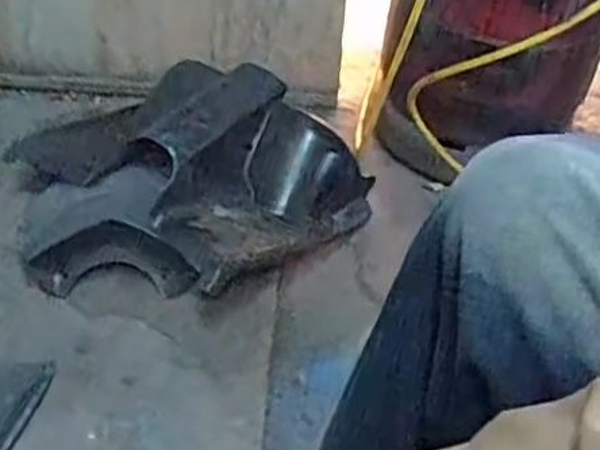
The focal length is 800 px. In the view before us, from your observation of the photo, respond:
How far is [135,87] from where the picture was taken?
1284mm

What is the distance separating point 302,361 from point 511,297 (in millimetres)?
556

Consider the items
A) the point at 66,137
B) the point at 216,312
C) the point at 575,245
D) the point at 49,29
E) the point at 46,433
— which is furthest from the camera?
the point at 49,29

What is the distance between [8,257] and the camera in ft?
3.24

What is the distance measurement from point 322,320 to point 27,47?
27.53 inches

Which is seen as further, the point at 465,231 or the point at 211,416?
the point at 211,416

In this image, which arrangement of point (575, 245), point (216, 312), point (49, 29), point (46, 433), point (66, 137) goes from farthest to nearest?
1. point (49, 29)
2. point (66, 137)
3. point (216, 312)
4. point (46, 433)
5. point (575, 245)

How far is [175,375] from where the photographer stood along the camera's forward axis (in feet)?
3.01

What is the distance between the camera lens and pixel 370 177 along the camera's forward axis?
1.16m

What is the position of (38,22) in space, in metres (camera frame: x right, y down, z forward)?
(-0.417, -0.323, 1.274)

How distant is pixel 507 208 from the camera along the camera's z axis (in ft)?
1.36

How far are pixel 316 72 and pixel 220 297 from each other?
0.50 meters

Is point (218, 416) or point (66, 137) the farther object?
point (66, 137)

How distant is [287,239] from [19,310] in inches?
13.71

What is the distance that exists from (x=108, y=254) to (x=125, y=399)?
182 millimetres

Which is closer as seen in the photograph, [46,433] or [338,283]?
[46,433]

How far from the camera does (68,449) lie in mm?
844

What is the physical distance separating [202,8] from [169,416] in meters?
0.63

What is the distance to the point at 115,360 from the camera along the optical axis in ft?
3.05

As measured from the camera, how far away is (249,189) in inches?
41.66

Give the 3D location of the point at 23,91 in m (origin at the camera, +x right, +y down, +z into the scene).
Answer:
(-0.448, -0.217, 1.294)

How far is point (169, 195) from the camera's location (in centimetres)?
101.5

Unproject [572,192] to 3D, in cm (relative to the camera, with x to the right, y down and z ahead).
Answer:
(13.7, -1.6, 41.1)
